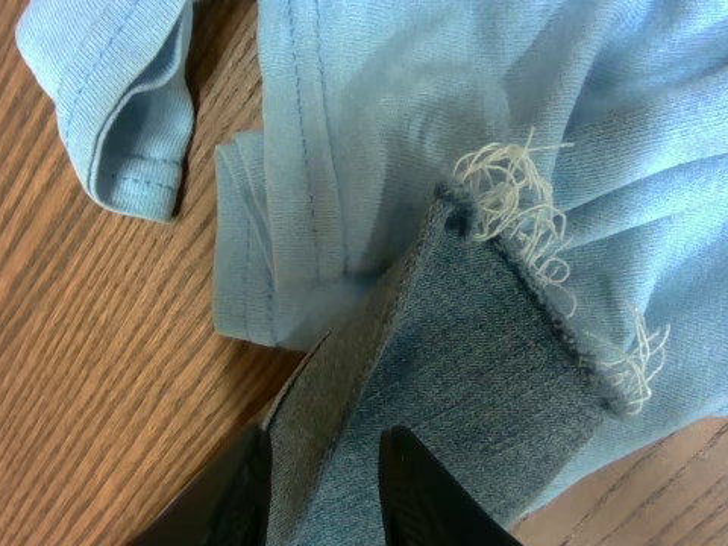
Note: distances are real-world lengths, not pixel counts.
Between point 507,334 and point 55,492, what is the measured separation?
0.492 feet

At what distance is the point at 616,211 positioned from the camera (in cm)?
10.4

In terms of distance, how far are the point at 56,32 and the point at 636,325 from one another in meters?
0.141

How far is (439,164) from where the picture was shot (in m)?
0.108

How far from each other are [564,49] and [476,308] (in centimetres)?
5.5

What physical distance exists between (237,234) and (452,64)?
65 mm

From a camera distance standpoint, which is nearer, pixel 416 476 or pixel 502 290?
pixel 416 476

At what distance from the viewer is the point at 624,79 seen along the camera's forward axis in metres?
0.100

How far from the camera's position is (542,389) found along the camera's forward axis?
0.117m

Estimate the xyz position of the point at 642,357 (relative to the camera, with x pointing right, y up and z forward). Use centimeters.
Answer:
(6.1, -1.9, 11.4)

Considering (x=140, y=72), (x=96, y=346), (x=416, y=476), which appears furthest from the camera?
(x=96, y=346)

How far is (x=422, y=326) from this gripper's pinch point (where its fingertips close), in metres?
0.036

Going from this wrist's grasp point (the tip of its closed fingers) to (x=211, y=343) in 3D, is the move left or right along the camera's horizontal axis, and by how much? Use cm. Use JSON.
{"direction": "left", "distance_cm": 3.5}

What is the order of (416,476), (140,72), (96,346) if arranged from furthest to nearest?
(96,346) > (140,72) > (416,476)

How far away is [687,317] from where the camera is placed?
0.113m

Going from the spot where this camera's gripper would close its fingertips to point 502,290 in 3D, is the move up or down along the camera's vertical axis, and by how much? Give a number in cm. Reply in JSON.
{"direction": "up", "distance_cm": 3.1}

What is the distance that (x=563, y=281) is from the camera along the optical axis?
111 mm

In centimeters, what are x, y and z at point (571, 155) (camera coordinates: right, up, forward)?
(4.1, 2.3, 10.1)

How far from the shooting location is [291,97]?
11.1cm

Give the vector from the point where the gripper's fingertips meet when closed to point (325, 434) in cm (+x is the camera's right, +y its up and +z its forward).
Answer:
(-0.1, -0.4, 2.3)

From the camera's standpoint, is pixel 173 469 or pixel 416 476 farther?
pixel 173 469

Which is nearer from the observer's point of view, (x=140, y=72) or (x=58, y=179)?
(x=140, y=72)

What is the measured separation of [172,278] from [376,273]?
0.191ft

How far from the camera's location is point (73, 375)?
14.2 centimetres

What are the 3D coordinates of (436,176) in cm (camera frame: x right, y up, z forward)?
(1.5, 2.1, 10.8)

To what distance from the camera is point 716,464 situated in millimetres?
136

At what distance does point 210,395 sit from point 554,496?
0.096 metres
